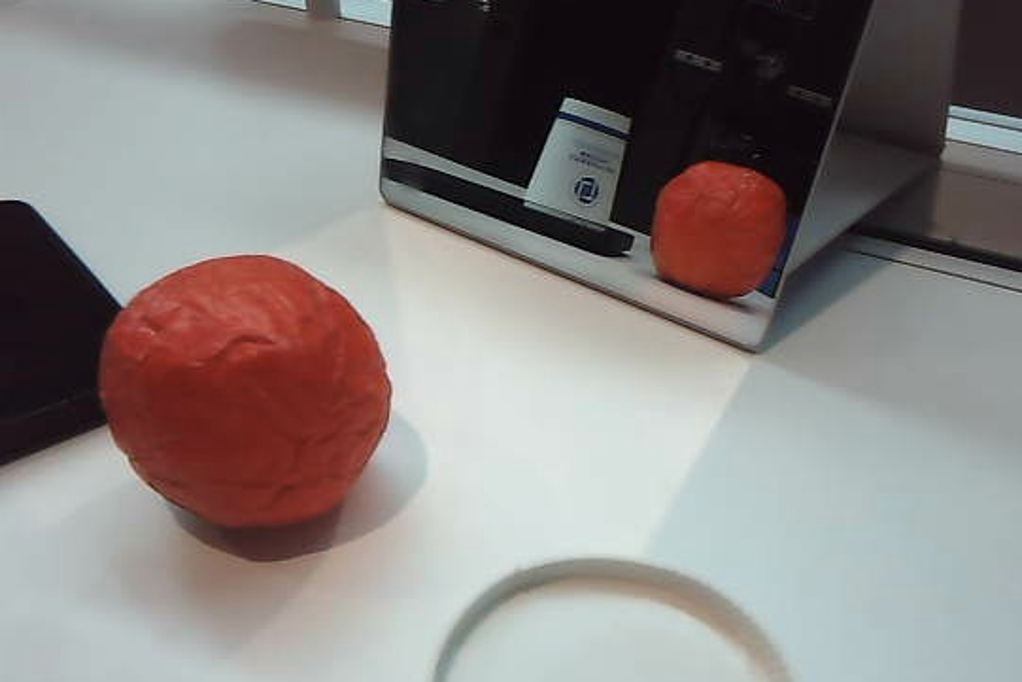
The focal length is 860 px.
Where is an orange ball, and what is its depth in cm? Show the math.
Position in the image: (246, 390)
Edges: (174, 503), (311, 275)
Size in the image = √((311 - 174)² + (503 - 275)²) = 266 px
True size ≈ 7.0 cm
Distance from the camera = focal length · true size / size in the image = 860 · 7.0 / 266 = 22.6 cm
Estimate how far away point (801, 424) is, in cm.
29.5
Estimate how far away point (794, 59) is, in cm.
28.6
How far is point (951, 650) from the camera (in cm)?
22.8
